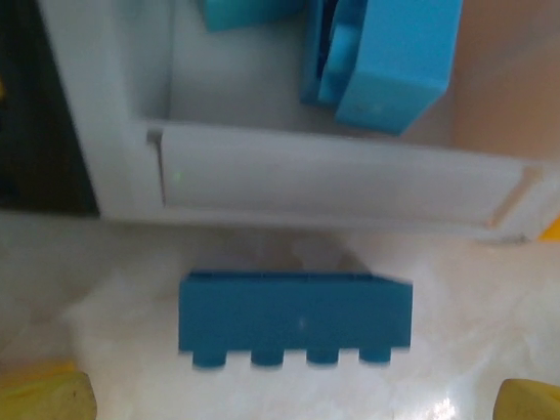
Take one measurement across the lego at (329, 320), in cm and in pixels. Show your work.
True size ≈ 6.3 cm
Endpoints: (179, 320), (411, 320)
Apparent size = 411 − 179 = 232 px
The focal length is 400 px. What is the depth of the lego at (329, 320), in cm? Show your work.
Distance = focal length × true size / apparent size = 400 × 6.3 / 232 = 10.9 cm
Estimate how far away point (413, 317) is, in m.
0.146
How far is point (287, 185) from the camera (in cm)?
9.6
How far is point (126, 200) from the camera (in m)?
0.093
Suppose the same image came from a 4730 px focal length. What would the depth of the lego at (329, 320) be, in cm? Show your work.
Distance = focal length × true size / apparent size = 4730 × 6.3 / 232 = 128.4 cm
